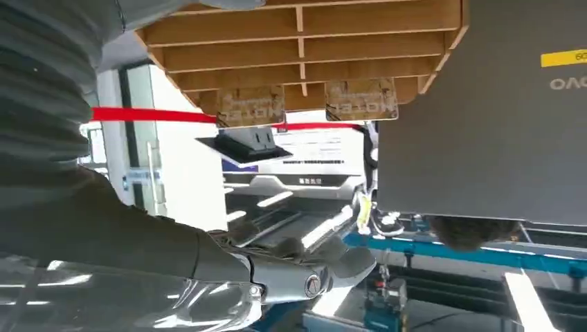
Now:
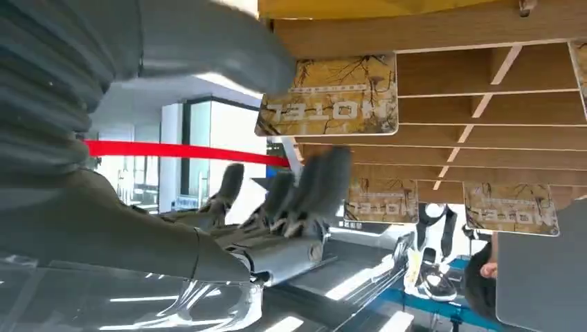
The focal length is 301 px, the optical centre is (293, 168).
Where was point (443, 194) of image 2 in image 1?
[314, 101]
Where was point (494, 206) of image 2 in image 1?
[349, 100]
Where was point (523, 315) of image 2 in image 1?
[396, 203]
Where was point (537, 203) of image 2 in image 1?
[383, 94]
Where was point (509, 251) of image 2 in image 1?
[386, 152]
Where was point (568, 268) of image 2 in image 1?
[429, 158]
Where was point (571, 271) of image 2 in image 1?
[431, 160]
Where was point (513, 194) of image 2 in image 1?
[365, 89]
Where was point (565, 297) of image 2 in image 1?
[425, 182]
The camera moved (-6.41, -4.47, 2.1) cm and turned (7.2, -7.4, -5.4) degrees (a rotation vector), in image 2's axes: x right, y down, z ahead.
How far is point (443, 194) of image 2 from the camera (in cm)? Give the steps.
Match in image 1: (314, 101)
Lens distortion: small
With the camera's turn undone = (314, 101) rotated by (-7.2, 7.4, 5.4) degrees = (357, 143)
Shift in x = 357 - 443 = -86 px
Pixels from centre = 357 - 293 = 64 px
Depth = (focal length × move right - pixels from centre × move ahead) / shift = (301 × (-6.41) - 64 × 2.1) / (-86) = (-1929.41 - 134.4) / (-86) = -2063.81 / (-86) = 24.0 cm
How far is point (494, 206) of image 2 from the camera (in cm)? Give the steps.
Match in image 1: (349, 100)
Lens distortion: small
With the camera's turn undone = (349, 100) rotated by (-7.2, 7.4, 5.4) degrees = (393, 145)
Shift in x = 393 - 494 = -101 px
Pixels from centre = 393 - 293 = 100 px
Depth = (focal length × move right - pixels from centre × move ahead) / shift = (301 × (-6.41) - 100 × 2.1) / (-101) = (-1929.41 - 210) / (-101) = -2139.41 / (-101) = 21.2 cm
